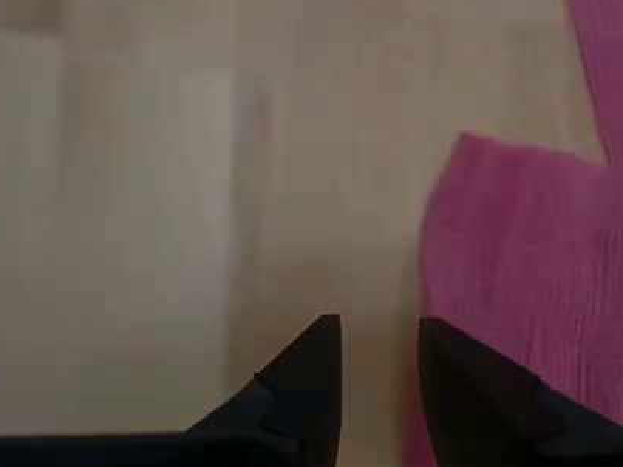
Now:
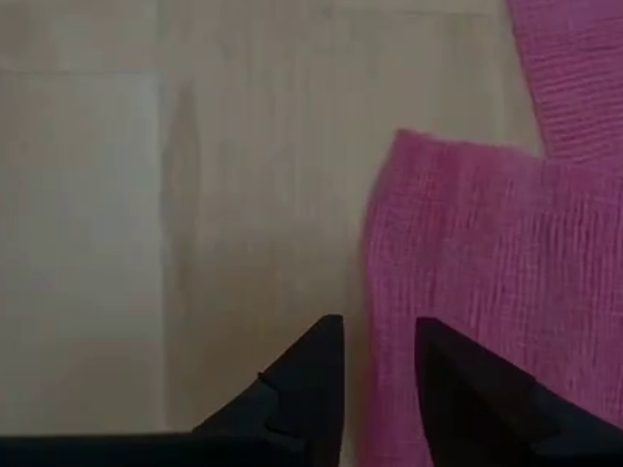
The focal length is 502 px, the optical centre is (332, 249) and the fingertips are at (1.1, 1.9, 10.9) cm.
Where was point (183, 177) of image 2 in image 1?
[253, 175]
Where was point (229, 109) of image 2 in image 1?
[302, 109]
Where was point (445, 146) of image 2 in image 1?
[506, 150]
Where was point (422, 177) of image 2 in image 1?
[482, 180]
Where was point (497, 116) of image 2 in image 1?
[560, 123]
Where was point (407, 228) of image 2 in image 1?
[465, 230]
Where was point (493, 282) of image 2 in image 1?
[550, 287]
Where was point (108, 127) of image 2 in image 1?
[189, 122]
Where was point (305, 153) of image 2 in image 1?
[370, 155]
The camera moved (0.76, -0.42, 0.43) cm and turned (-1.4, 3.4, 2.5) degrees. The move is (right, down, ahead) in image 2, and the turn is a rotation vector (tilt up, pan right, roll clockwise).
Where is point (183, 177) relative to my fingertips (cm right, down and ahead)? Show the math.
Match in image 1: (253, 175)
Lens distortion: small
With the camera's turn undone = (253, 175) rotated by (1.4, -3.4, -2.5) degrees = (218, 166)
Disparity in x = 218 - 183 = 35 px
Pixels from centre = 218 - 332 = -114 px
Depth = (focal length · move right - pixels from centre · move ahead) / disparity = (502 · 0.76 - (-114) · 0.43) / 35 = (381.52 - (-49.02)) / 35 = 430.54 / 35 = 12.3 cm
Right of the camera = (x - centre x) · depth / focal length = (183 - 332) · 12.3 / 502 = -3.7 cm
Down from the camera = (y - centre y) · depth / focal length = (177 - 249) · 12.3 / 502 = -1.8 cm
From the fingertips = (right, down, depth) - fingertips = (-3.7, -1.8, 12.3) - (1.1, 1.9, 10.9) = (-4.8, -3.7, 1.4) cm
Would the fingertips close on that exact spot? no
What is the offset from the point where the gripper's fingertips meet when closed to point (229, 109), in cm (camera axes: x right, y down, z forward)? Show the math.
Match in image 1: (302, 109)
Lens distortion: small
With the camera's turn undone = (302, 109) rotated by (1.4, -3.4, -2.5) degrees = (265, 97)
Disparity in x = 265 - 229 = 36 px
Pixels from centre = 265 - 332 = -67 px
Depth = (focal length · move right - pixels from centre · move ahead) / disparity = (502 · 0.76 - (-67) · 0.43) / 36 = (381.52 - (-28.81)) / 36 = 410.33 / 36 = 11.4 cm
Right of the camera = (x - centre x) · depth / focal length = (229 - 332) · 11.4 / 502 = -2.3 cm
Down from the camera = (y - centre y) · depth / focal length = (109 - 249) · 11.4 / 502 = -3.2 cm
From the fingertips = (right, down, depth) - fingertips = (-2.3, -3.2, 11.4) - (1.1, 1.9, 10.9) = (-3.4, -5.1, 0.5) cm
Would the fingertips close on that exact spot? no
